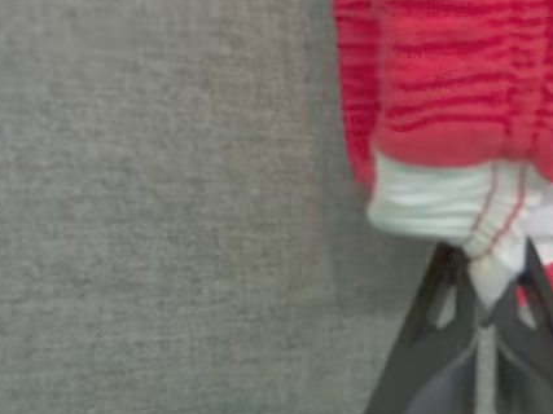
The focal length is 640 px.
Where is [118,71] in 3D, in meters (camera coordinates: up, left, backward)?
(0.024, 0.026, -0.123)

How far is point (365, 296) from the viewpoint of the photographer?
0.412ft

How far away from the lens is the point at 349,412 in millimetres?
125

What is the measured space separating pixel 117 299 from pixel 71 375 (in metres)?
0.01

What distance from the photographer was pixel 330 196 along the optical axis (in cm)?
12.6

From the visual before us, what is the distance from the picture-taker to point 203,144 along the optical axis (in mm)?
124

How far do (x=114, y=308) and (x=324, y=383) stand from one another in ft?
0.13

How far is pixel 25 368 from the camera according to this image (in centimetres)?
11.9

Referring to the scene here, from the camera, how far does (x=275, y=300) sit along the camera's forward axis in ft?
0.41

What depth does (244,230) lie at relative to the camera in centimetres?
12.3

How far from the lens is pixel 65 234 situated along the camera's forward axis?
4.72 inches

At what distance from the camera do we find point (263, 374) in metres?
0.12

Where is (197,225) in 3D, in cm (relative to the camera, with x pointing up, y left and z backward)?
(-0.3, 1.3, -12.2)

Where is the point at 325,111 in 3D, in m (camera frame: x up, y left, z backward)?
(0.019, -0.010, -0.127)

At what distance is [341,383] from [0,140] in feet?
0.24

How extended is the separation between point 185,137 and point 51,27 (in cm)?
2.8

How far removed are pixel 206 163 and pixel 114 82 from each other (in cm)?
2.1

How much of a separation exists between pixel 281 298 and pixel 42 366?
40mm
